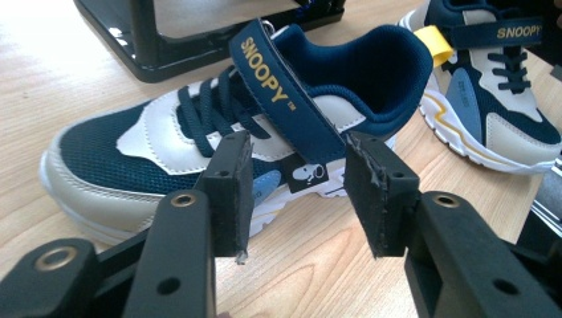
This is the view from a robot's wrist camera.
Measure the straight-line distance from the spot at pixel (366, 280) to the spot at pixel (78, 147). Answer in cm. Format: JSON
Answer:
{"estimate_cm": 17.7}
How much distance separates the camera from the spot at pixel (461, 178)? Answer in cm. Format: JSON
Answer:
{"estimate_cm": 25.8}
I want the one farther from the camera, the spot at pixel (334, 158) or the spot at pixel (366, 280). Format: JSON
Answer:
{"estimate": "spot at pixel (366, 280)"}
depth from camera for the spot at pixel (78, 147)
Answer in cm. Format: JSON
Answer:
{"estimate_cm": 13.4}
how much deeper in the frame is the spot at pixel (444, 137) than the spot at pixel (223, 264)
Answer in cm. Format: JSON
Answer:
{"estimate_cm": 11.0}
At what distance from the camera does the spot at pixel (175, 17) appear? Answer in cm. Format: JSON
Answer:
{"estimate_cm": 28.3}
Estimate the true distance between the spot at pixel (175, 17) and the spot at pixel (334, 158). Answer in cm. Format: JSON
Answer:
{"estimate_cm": 23.6}
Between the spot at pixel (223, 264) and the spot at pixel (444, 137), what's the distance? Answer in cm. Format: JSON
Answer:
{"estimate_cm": 23.6}
